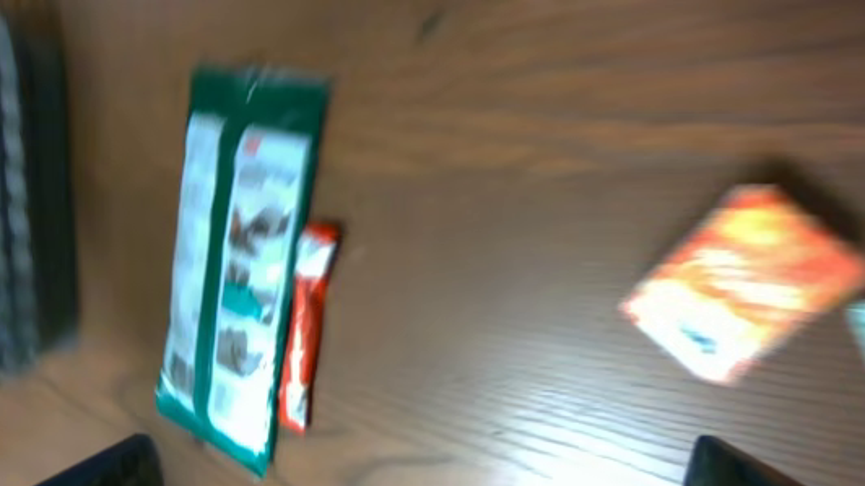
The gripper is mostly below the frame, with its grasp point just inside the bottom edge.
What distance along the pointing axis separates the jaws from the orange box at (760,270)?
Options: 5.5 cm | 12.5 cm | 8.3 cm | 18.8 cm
12.5 cm
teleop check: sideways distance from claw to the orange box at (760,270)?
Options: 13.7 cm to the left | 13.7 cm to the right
13.7 cm to the right
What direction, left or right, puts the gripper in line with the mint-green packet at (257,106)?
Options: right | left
left
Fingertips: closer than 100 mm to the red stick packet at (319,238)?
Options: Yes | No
No
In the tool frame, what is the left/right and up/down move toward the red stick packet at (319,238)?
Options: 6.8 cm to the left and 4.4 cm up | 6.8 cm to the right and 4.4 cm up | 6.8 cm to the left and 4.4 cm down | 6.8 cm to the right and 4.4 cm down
6.8 cm to the left and 4.4 cm down
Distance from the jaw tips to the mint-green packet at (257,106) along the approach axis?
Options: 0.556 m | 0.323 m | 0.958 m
0.323 m
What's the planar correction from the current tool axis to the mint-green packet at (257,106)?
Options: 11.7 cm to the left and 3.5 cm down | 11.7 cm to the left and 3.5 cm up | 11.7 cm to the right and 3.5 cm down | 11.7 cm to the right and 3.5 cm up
11.7 cm to the left and 3.5 cm up
